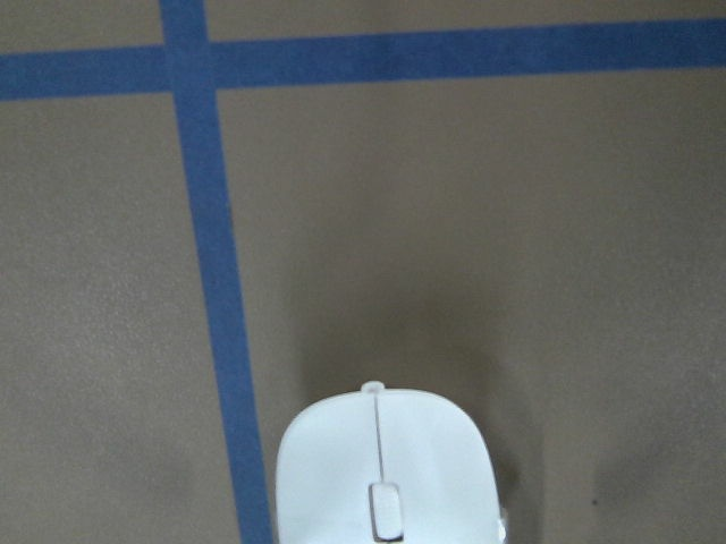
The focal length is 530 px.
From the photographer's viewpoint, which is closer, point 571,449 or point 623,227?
point 623,227

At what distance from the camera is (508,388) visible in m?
0.146

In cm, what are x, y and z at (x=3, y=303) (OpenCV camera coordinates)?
(-9.7, 0.8, 14.2)

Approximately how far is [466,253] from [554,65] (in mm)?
48

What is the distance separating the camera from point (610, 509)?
0.517 ft

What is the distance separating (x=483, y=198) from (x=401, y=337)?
0.042 meters

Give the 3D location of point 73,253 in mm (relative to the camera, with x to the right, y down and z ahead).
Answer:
(-75, -5, 137)

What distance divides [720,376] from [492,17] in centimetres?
11.3

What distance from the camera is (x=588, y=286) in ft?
0.447

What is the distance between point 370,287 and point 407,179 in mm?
30

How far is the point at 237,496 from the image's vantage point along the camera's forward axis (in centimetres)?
16.0

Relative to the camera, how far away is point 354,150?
5.00 inches

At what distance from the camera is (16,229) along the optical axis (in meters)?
0.135

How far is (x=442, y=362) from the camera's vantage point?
0.144m

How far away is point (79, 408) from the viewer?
0.151 m

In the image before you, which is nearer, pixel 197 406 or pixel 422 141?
pixel 422 141

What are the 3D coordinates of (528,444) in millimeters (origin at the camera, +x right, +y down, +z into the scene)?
(47, 49, 151)

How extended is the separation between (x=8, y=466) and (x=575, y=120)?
187mm

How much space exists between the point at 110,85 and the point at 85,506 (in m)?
0.125

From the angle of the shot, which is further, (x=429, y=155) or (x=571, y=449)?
(x=571, y=449)

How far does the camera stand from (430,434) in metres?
0.131
